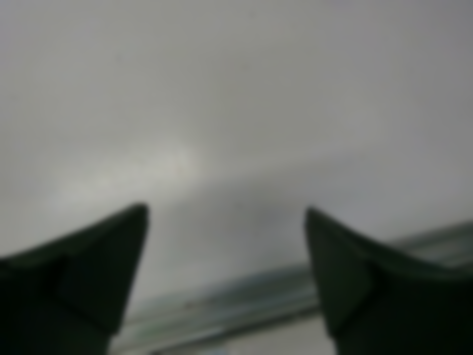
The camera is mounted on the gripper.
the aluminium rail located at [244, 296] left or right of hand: Right
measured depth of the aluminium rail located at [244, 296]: 0.337 meters
